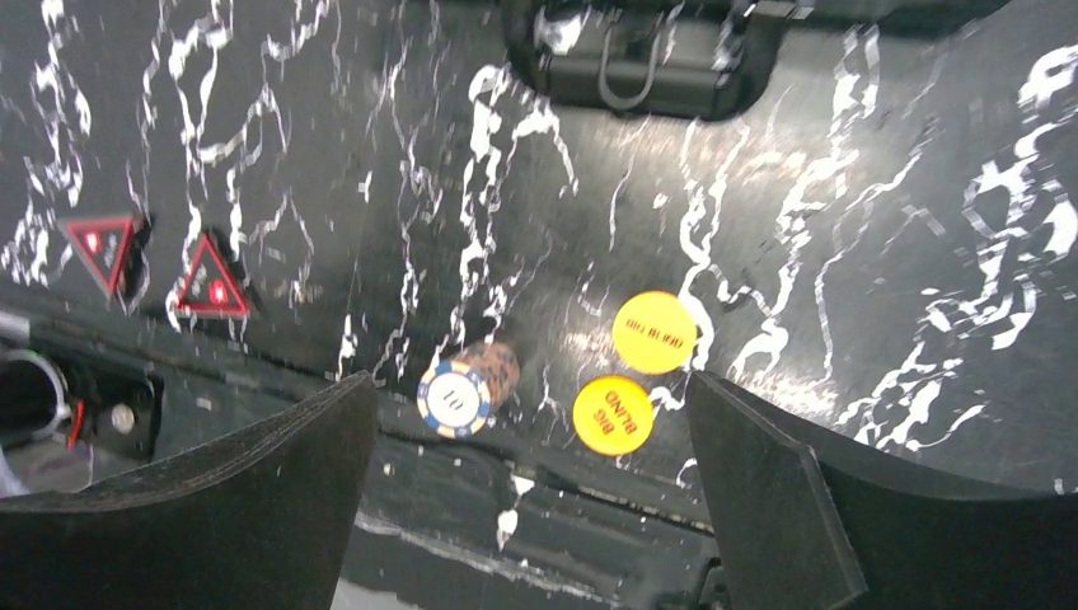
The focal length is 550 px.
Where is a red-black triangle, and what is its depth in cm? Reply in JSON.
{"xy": [99, 235], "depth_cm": 39.2}
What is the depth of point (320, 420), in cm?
11.0
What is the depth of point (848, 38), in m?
0.284
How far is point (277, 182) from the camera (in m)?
0.364
